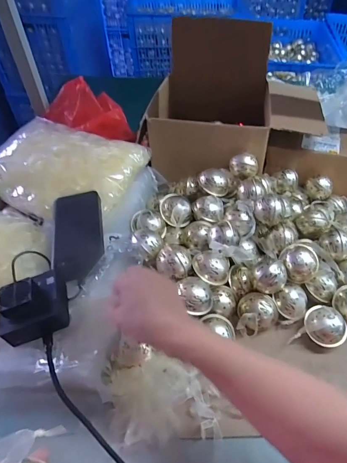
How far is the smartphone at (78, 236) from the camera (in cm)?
50.8
